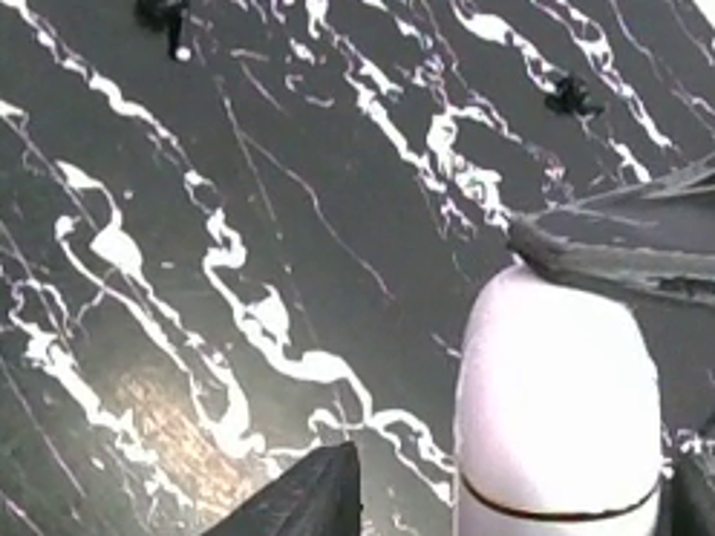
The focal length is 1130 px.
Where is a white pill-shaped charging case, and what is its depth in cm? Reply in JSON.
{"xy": [557, 376], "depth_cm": 12.1}
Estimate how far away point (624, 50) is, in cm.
63.8
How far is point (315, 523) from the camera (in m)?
0.120
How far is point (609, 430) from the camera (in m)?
0.119
